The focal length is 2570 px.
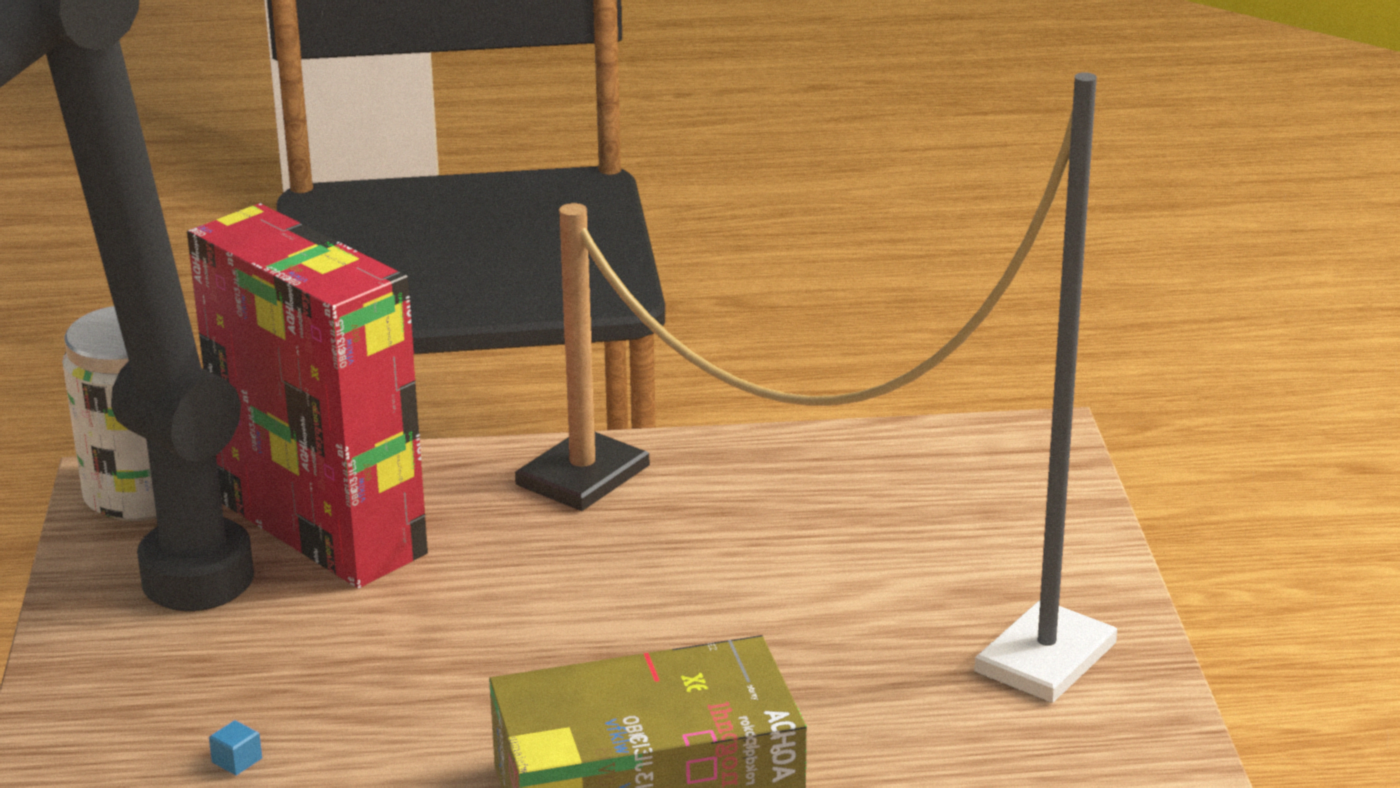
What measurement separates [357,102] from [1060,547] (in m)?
2.523

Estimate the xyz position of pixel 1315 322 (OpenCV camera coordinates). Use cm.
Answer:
(91.0, -10.6, 380.0)

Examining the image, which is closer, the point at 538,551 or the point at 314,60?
the point at 538,551

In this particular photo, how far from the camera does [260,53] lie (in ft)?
15.636

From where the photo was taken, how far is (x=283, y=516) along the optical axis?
1.814m

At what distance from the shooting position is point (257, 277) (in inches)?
67.77

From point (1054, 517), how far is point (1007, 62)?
124.10 inches

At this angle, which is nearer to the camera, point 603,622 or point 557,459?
point 603,622

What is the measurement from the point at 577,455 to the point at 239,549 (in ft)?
0.869

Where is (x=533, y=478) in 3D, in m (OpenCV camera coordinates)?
(-0.122, 0.062, 1.876)

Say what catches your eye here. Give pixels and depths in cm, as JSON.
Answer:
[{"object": "cube", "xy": [235, 747], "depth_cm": 158.5}]

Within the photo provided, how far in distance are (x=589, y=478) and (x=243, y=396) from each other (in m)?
0.258

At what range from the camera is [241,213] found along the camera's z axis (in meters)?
1.790

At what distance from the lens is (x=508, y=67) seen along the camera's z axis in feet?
15.402

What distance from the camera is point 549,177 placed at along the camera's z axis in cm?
317.2

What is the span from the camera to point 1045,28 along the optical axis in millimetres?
4837

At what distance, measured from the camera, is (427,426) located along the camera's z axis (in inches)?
140.10

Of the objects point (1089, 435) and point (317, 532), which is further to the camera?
point (1089, 435)
